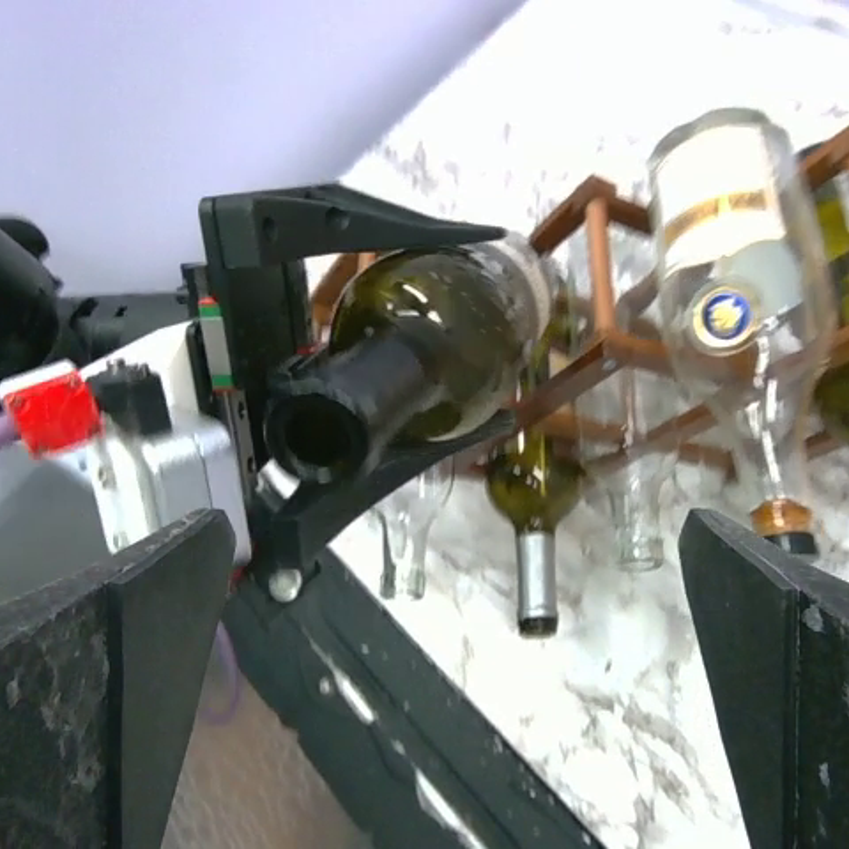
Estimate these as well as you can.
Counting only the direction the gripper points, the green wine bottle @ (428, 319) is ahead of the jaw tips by 0.119 m.
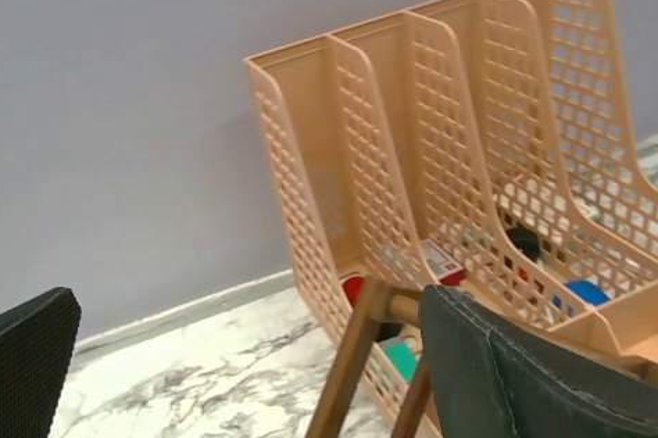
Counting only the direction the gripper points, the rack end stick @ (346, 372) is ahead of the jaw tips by 0.060 m.
